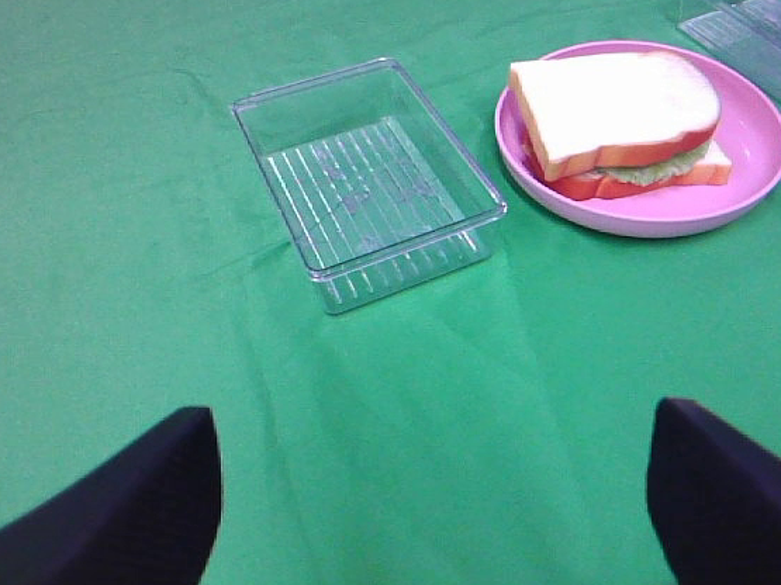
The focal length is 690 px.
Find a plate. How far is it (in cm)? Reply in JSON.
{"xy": [752, 131], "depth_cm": 53.3}
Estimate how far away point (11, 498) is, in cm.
37.1
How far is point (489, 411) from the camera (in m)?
0.398
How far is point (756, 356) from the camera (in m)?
0.419
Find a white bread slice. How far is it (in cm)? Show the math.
Pixel: (626, 108)
Edge pixels: (526, 122), (714, 91)
Size in pixels = √((714 - 526)² + (122 - 91)²) = 191 px
Actual size ≈ 13.7 cm
Distance = focal length × actual size / size in pixels = 690 × 13.7 / 191 = 49.5 cm
